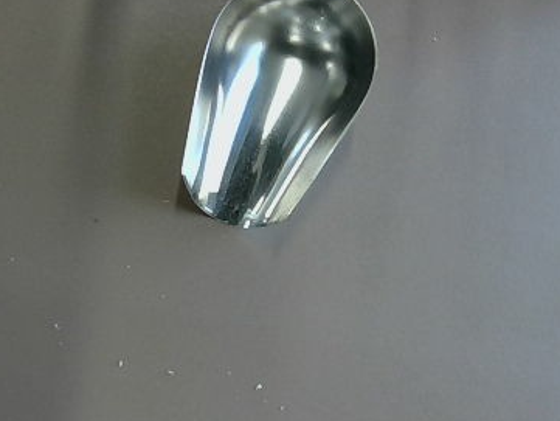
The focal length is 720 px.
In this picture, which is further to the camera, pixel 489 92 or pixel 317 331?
pixel 489 92

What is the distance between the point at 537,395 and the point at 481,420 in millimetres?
38

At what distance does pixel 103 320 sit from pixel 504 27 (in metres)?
0.32

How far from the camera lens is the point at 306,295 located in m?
0.43

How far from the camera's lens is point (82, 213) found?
412mm

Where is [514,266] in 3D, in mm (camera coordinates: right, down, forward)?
(142, 34, 454)

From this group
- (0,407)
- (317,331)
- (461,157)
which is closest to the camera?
(0,407)

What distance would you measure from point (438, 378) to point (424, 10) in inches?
9.08

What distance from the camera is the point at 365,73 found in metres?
0.42

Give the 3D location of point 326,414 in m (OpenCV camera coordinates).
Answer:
(0.026, 0.117, 0.419)

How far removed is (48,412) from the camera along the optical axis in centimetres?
39.1

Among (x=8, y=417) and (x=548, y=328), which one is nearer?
(x=8, y=417)

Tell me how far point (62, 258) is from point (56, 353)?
0.05 metres

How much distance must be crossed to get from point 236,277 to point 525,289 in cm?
17.6

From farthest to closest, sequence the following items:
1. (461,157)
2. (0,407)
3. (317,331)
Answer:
(461,157) > (317,331) > (0,407)

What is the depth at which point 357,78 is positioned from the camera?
0.42 m

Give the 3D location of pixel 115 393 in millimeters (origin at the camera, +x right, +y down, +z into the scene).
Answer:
(-93, 103, 399)

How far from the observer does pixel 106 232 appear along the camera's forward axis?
0.41m

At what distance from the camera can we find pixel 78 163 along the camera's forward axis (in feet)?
1.36

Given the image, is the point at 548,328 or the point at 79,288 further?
the point at 548,328

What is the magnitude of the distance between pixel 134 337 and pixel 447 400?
0.19 metres

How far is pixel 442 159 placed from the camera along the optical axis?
1.501 ft

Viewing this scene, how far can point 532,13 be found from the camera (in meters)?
0.49
